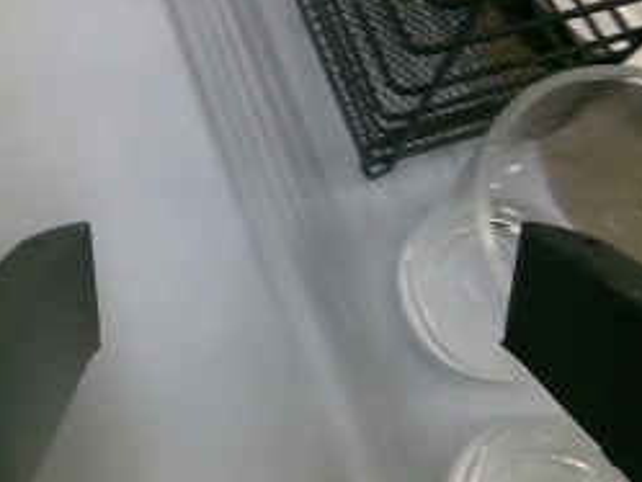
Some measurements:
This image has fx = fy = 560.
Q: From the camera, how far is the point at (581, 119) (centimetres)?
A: 17.8 centimetres, roughly.
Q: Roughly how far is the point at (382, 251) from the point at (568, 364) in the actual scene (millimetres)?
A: Around 120 millimetres, point to point.
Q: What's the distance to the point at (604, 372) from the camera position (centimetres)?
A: The point at (604, 372) sits about 8.5 centimetres away.
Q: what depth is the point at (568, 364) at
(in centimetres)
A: About 9.2 centimetres from the camera.
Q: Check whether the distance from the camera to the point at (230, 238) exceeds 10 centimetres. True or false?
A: true
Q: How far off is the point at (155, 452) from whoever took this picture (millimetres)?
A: That's 181 millimetres.
